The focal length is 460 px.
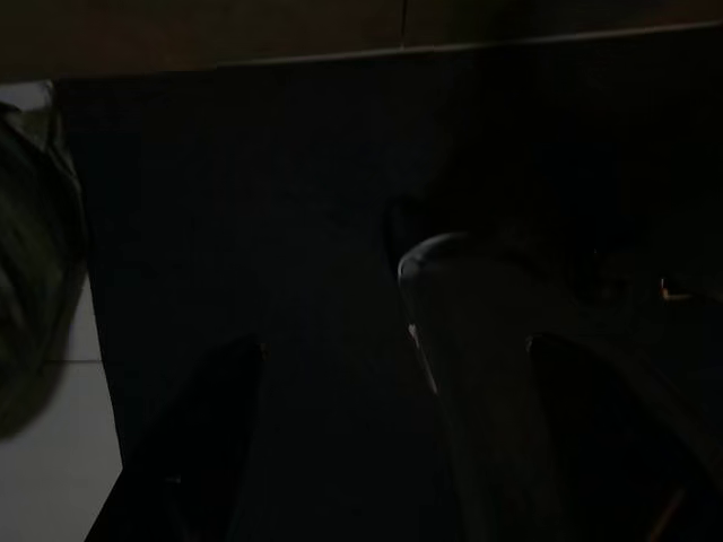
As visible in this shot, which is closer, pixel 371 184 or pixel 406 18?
pixel 406 18

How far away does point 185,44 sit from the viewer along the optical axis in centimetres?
45.8

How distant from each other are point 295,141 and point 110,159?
0.887 ft

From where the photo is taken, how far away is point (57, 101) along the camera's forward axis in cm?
64.6

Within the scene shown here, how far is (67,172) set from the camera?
665 millimetres

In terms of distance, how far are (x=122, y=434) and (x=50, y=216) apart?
0.364m

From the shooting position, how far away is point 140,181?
2.157 ft

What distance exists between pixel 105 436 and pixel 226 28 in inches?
26.34

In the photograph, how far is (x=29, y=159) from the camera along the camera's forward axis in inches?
24.75

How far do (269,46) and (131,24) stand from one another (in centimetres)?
13.8

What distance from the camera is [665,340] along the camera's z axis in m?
0.631

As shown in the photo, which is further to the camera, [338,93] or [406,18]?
[338,93]

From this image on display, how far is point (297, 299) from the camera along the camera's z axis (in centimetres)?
67.2

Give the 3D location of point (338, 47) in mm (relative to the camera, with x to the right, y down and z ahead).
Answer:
(-28, -238, 498)

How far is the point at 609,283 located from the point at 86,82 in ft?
2.504

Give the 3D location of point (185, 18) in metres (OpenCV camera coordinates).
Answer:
(-0.149, -0.210, 0.386)

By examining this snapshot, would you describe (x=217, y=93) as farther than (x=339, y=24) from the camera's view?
Yes

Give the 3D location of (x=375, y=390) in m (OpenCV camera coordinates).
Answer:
(0.017, 0.179, 0.690)

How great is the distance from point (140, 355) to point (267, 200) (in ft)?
1.049

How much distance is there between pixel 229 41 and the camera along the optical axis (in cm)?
46.0

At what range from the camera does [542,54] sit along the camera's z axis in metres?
0.573
